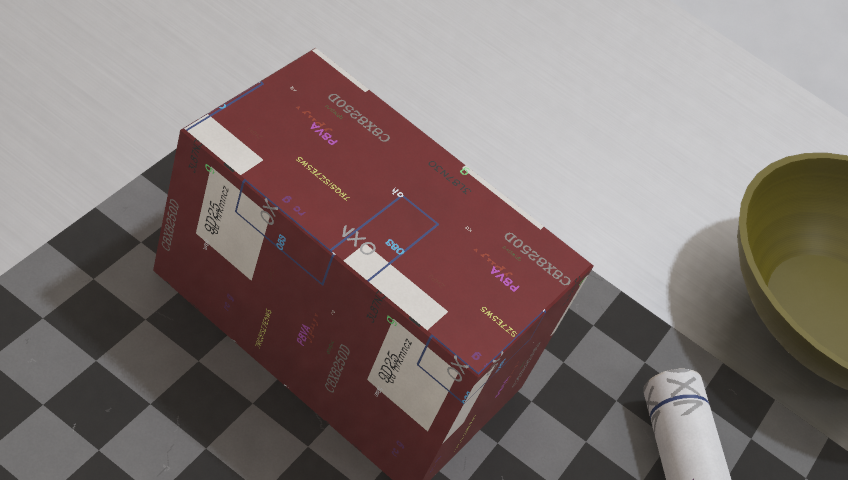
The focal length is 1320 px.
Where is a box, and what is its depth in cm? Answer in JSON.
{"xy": [362, 263], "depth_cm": 38.5}
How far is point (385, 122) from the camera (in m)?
0.425
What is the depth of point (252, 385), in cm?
43.4
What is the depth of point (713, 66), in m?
0.613
